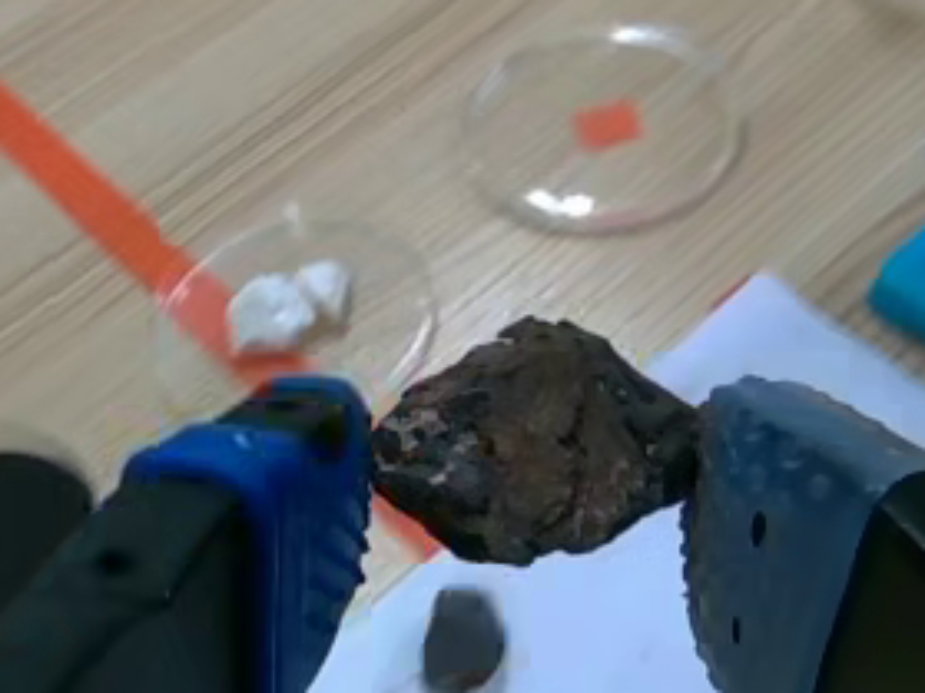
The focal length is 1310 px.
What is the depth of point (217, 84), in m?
0.488
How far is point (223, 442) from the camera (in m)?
0.114
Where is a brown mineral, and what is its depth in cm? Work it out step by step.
Pixel: (532, 442)
Opposite edges: (475, 349), (595, 548)
Size in pixels = sqrt((595 - 475)^2 + (548 - 349)^2) = 232 px
Real size ≈ 2.6 cm
Distance from the camera = focal length * real size / size in pixels = 1310 * 2.6 / 232 = 14.7 cm
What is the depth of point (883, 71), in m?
0.432
